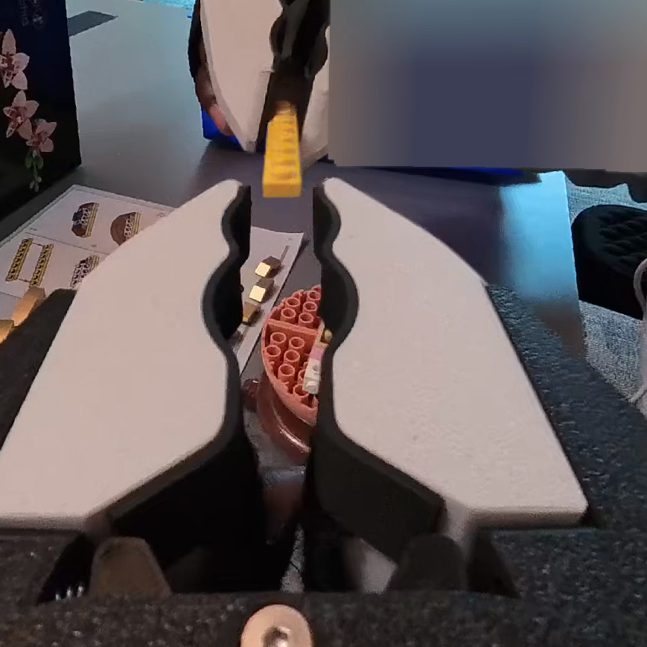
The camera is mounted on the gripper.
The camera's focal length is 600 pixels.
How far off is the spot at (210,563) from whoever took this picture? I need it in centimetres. 23.7
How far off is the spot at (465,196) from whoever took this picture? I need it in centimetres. 48.0
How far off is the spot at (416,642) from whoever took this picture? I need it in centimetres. 5.5
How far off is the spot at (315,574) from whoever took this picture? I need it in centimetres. 24.1
